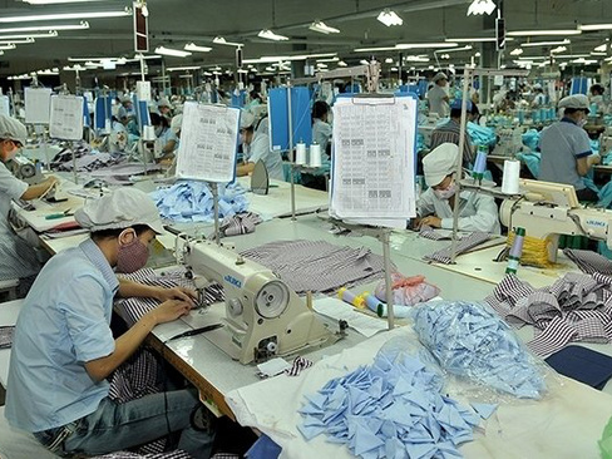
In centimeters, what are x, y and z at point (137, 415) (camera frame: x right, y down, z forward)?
(-63, 70, 249)

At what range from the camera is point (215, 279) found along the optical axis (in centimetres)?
251

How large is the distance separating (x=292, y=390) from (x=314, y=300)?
0.92 metres

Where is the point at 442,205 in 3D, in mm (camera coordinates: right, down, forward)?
(862, -155, 4103)

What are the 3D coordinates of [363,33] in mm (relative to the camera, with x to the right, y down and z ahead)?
(1478, -5074, 16842)

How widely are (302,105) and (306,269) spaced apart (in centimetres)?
248

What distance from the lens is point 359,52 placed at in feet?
63.6

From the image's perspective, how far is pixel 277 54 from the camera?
20.4 meters

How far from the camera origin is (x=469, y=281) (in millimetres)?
3041

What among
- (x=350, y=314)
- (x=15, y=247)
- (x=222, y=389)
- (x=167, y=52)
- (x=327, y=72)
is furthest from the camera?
(x=167, y=52)

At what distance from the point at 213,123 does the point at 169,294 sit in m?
1.14

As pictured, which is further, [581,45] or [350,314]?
[581,45]

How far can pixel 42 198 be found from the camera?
17.3 ft

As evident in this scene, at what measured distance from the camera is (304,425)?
1716mm

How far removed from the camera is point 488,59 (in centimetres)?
1546

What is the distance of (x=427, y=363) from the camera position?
1.98 metres

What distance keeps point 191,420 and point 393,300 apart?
927 mm

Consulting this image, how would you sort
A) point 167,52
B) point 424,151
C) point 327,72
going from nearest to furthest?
point 327,72
point 424,151
point 167,52

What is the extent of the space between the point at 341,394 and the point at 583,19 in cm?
1376

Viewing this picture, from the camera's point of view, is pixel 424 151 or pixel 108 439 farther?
pixel 424 151

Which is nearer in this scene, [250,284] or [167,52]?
[250,284]

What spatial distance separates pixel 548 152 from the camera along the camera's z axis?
20.4 ft

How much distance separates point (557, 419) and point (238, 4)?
12166 millimetres
